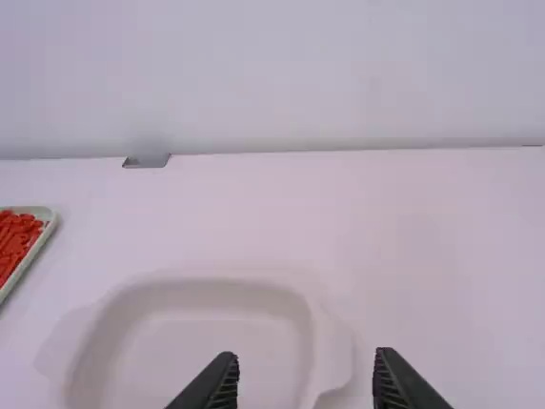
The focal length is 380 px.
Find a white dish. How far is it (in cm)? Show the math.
Position in the image: (121, 355)
Edge pixels: (38, 356), (351, 363)
Size in the image = √((351 - 38)² + (363 - 356)²) = 313 px
True size ≈ 23.7 cm
Depth = focal length × true size / size in the image = 380 × 23.7 / 313 = 28.8 cm
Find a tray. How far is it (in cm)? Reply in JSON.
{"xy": [43, 214], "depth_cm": 45.4}
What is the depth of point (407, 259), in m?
0.390
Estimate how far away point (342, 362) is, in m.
0.286
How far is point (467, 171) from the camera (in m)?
0.504
